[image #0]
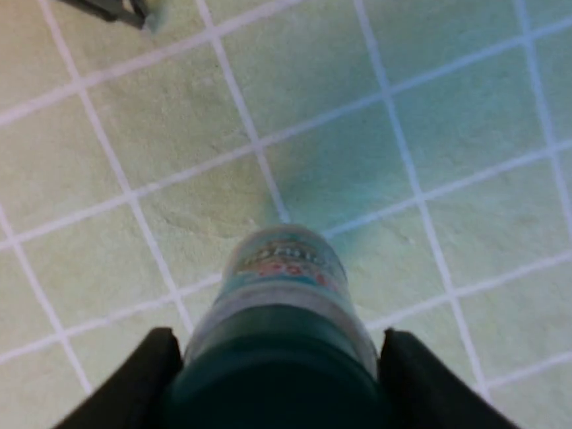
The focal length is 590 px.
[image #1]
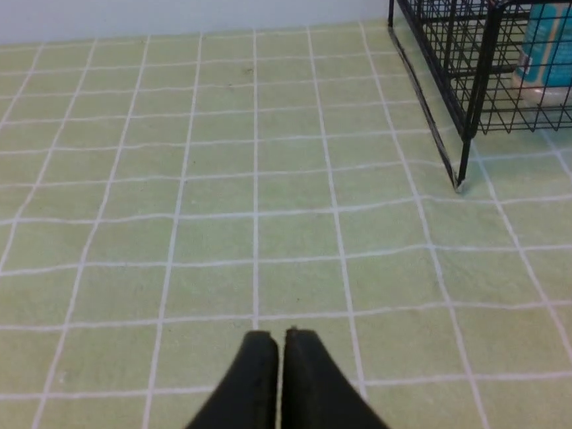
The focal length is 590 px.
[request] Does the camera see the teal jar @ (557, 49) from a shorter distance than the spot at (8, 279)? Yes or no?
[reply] No
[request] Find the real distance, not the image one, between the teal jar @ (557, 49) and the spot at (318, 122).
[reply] Measured in 3D, the distance from the teal jar @ (557, 49) to the spot at (318, 122) is 15.9 centimetres.
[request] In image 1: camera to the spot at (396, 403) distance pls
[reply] The distance between the lens and the spot at (396, 403) is 25.9 centimetres.
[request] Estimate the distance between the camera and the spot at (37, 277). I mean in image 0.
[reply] The camera's distance to the spot at (37, 277) comes out to 21.6 centimetres.
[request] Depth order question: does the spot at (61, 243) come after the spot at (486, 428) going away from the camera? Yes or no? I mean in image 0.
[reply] Yes
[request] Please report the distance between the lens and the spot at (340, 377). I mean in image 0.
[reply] The image puts the spot at (340, 377) at a depth of 8.3 centimetres.
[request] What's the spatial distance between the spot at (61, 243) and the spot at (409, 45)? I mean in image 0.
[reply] The distance from the spot at (61, 243) to the spot at (409, 45) is 14.0 centimetres.
